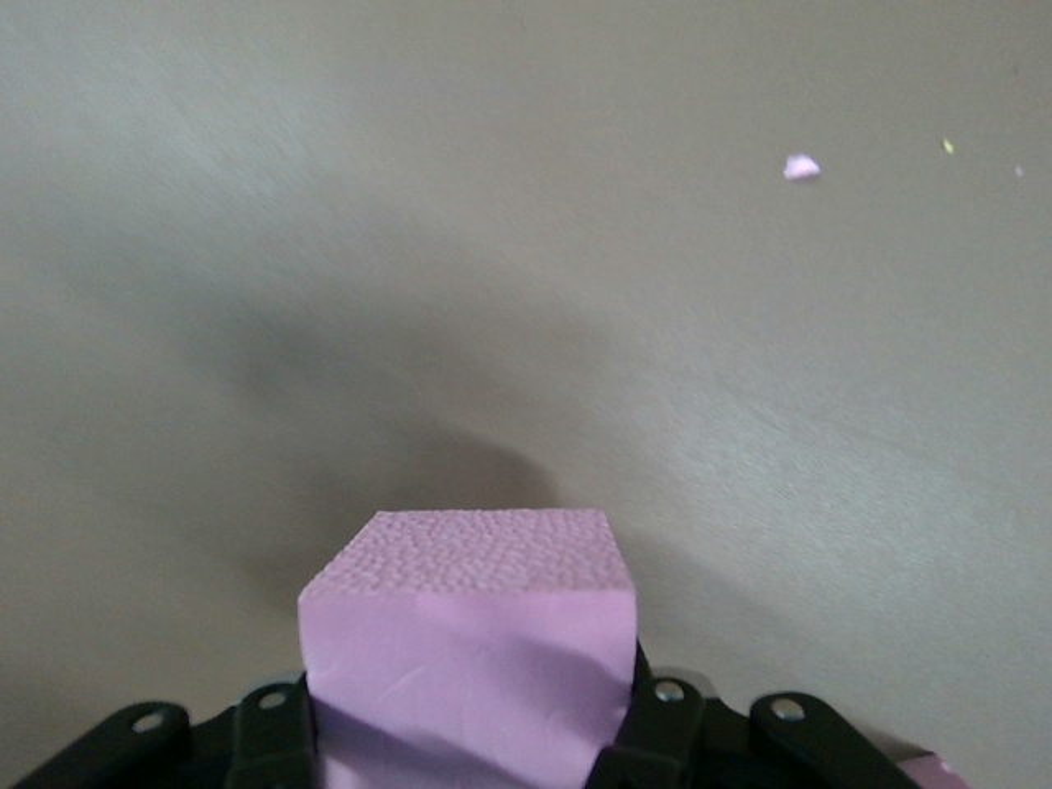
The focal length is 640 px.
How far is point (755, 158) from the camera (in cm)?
19.9
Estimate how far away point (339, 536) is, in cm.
21.0
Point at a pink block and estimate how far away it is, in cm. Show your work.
Pixel: (469, 636)
Opposite edges: (303, 649), (633, 649)
Apparent size = 633 - 303 = 330 px
Real size ≈ 5.8 cm
Distance = focal length × real size / apparent size = 640 × 5.8 / 330 = 11.2 cm
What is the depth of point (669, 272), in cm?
20.2
